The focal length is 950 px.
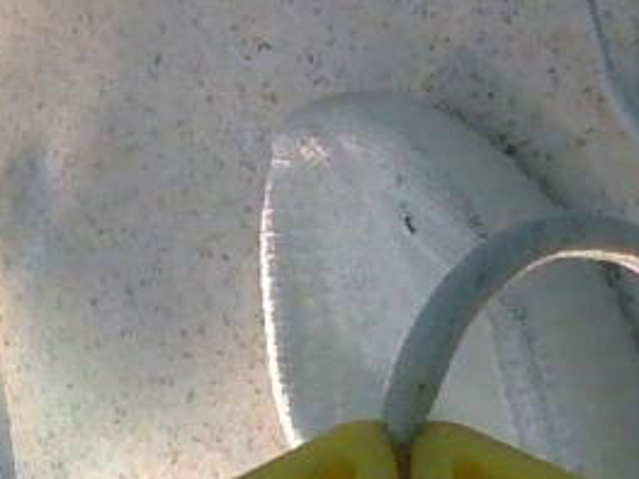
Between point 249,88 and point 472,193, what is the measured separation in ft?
0.407

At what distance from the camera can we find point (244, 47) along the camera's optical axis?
0.324 meters

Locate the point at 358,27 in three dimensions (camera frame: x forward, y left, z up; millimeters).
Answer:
(282, -12, 64)

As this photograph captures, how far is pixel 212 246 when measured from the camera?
341mm

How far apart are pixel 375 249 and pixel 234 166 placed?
10.1cm

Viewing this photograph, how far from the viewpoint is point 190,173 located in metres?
0.349

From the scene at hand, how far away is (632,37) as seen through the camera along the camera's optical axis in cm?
21.5

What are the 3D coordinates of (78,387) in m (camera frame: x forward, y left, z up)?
(0.413, 0.099, -0.060)

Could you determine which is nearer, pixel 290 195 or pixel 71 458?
pixel 290 195

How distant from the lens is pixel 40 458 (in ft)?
1.439

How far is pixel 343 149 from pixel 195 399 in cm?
14.0

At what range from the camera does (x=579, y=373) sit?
0.660ft

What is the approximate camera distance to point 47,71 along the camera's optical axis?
42.9 centimetres

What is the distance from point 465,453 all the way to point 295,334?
17.8 cm

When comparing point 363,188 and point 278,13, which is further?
point 278,13

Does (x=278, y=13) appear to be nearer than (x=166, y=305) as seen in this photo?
Yes

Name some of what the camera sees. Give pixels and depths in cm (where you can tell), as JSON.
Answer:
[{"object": "shoe", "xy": [392, 256], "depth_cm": 23.8}, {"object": "lace", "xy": [584, 246]}]

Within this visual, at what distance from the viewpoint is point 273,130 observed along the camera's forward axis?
1.029ft
